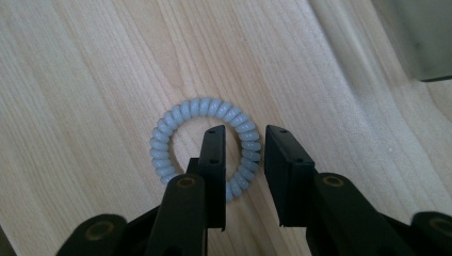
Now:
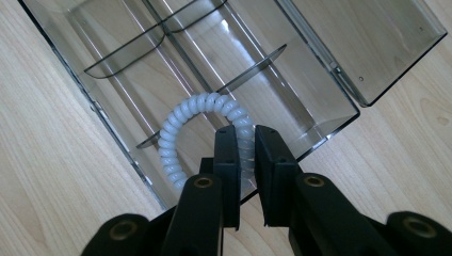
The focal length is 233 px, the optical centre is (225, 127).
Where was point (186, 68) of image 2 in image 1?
out of view
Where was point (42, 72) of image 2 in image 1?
out of view
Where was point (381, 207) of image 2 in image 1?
out of view
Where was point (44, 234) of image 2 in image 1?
[183, 80]
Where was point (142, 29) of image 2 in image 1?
out of view
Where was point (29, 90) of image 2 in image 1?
out of view
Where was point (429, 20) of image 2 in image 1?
out of view
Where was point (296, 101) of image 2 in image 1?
out of view
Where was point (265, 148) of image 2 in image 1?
on the gripper
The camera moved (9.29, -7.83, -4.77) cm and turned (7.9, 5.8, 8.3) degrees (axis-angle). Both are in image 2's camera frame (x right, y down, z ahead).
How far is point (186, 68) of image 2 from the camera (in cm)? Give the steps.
Match in image 1: out of view, so can't triangulate
Estimated depth ≈ 17.5 cm
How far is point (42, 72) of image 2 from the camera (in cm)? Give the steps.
Match in image 1: out of view, so can't triangulate
Estimated depth ≈ 16.9 cm
